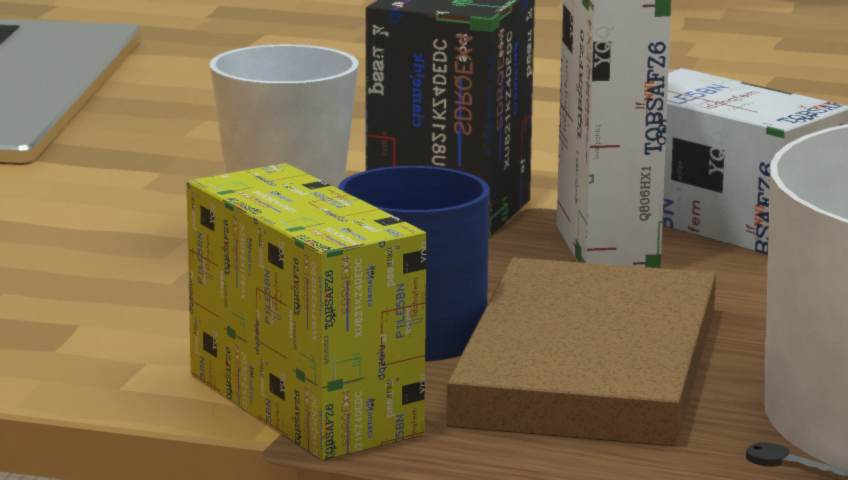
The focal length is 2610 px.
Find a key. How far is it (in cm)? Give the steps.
Position in the image: (784, 457)
Endpoints: (746, 450), (833, 466)
Span in the image = √((833 − 746)² + (466 − 450)²) = 88 px
True span ≈ 4.0 cm
Depth = focal length × true span ÷ span in the image = 2610 × 4.0 ÷ 88 = 118.6 cm
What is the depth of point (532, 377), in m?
1.195
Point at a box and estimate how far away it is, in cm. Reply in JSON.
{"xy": [453, 92], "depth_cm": 142.9}
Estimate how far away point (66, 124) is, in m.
1.656
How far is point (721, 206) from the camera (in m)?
1.441
